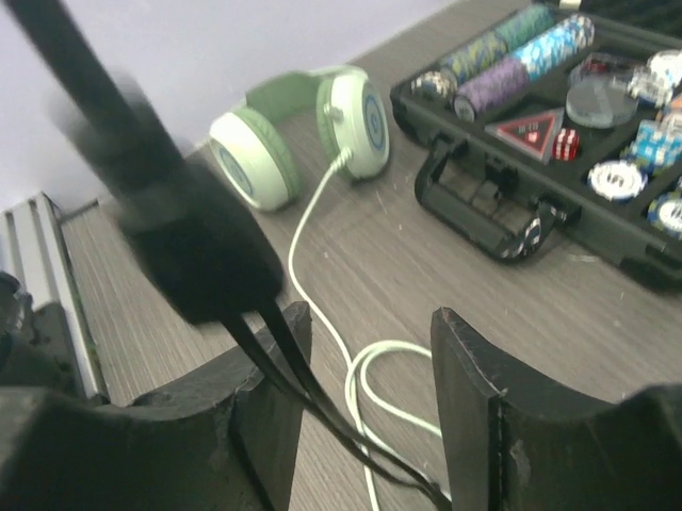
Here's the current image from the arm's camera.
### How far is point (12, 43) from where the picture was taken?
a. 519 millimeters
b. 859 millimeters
a. 519 millimeters

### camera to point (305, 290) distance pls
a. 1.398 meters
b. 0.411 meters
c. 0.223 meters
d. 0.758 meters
b. 0.411 meters

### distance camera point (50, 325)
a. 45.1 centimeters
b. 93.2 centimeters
a. 45.1 centimeters

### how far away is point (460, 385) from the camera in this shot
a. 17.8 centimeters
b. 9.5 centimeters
b. 9.5 centimeters

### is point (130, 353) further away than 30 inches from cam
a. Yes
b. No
b. No

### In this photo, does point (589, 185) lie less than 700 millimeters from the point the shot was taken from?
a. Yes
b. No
a. Yes

